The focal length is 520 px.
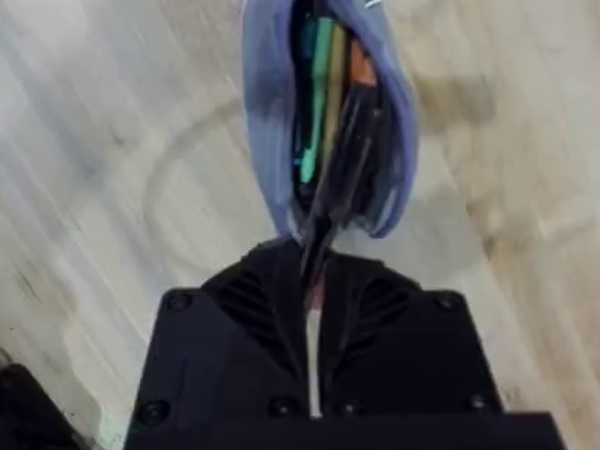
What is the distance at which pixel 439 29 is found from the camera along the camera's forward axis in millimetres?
366

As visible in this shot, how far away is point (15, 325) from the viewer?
42.7 cm

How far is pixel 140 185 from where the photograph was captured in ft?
1.296

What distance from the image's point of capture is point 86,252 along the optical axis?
41.0 centimetres

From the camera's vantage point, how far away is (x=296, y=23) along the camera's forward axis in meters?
0.332

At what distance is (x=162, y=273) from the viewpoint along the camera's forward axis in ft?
1.364

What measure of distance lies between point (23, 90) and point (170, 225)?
0.139m

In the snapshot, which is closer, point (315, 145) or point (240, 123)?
point (315, 145)

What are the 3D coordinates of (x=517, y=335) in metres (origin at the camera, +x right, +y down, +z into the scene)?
(0.183, 0.093, 0.435)

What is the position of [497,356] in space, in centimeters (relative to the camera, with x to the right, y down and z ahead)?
(16.8, 11.2, 44.1)

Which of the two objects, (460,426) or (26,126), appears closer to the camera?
(460,426)

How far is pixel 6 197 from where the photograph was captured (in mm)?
397

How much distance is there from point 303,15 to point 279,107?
0.222 ft

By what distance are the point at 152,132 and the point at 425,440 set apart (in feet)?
1.092

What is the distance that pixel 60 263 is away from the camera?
41.2 cm

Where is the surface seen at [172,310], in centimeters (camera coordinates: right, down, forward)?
(-3.6, 2.4, 14.9)

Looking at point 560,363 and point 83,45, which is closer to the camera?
point 83,45

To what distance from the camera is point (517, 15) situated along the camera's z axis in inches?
14.33

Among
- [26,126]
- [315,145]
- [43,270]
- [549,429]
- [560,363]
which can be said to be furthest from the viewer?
[560,363]

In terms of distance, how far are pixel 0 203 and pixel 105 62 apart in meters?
0.135

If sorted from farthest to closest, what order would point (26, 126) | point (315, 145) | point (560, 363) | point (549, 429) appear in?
point (560, 363) > point (26, 126) > point (315, 145) > point (549, 429)

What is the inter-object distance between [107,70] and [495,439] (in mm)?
356
